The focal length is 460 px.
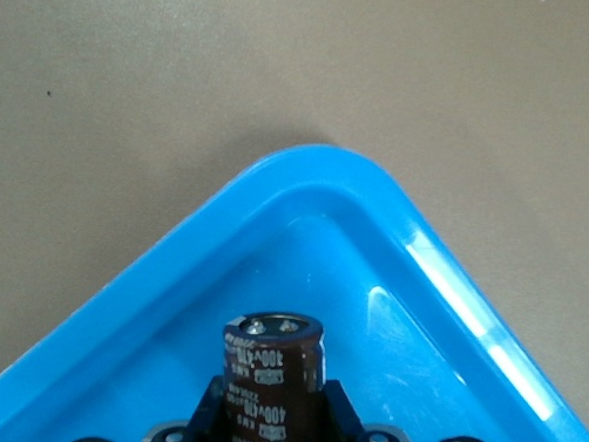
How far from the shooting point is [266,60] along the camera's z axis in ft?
0.583

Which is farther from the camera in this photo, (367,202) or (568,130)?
(568,130)

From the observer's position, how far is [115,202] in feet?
0.595

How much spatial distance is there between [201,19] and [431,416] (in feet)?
0.605

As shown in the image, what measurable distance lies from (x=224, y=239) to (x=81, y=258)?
2.76 inches

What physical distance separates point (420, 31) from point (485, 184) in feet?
0.213

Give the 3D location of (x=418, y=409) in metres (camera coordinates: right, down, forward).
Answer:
(0.052, 0.080, 0.186)

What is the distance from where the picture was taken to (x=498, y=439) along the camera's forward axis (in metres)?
0.185

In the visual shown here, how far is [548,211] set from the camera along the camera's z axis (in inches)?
7.17

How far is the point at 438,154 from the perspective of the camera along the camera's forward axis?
18.0cm

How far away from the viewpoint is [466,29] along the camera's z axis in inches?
6.96

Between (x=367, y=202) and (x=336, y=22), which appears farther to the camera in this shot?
(x=336, y=22)

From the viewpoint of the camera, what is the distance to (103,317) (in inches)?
5.97

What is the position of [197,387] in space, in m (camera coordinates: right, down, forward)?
(-0.040, 0.068, 0.184)

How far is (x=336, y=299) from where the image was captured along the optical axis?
0.597ft

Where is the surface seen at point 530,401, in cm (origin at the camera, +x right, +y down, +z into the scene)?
(8.3, 6.3, 15.3)

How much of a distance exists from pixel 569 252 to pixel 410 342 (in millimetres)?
76

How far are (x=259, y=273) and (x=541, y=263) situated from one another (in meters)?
0.116

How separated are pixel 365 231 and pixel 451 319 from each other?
0.043 metres

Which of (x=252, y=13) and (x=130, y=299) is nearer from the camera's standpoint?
(x=130, y=299)

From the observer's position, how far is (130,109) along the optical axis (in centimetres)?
17.9
